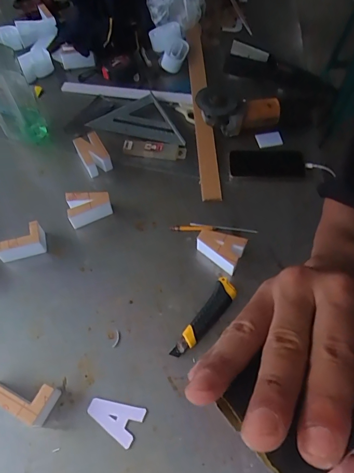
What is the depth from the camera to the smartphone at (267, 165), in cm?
77.6
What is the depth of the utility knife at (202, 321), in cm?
60.7
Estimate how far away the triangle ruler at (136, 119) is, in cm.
81.8
